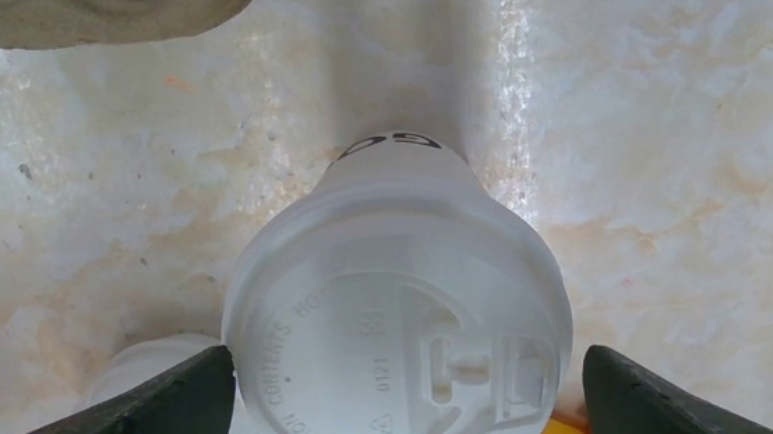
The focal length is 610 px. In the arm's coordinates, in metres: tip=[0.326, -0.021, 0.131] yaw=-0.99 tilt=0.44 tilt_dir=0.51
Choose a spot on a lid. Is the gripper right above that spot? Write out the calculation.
Lid: at (396, 317)
Where the gripper would land: (408, 356)
Error right in the picture ≈ -0.003 m
Error up in the picture ≈ 0.015 m
Picture right, in the arm's axes = (cos(yaw), sin(yaw)) = (cos(-0.99), sin(-0.99)) = (0.549, -0.836)
Picture up, in the arm's axes = (-sin(yaw), cos(yaw)) = (0.836, 0.549)
Move = error right × picture right + error up × picture up = -0.003 × (0.549, -0.836) + 0.015 × (0.836, 0.549) = (0.011, 0.011) m
New position = tip + move = (0.326, -0.021) + (0.011, 0.011) = (0.337, -0.010) m
Distance to move = √(0.011² + 0.011²) = 0.016 m
Lined up (within 0.02 m)? 0.016 < 0.02, so yes
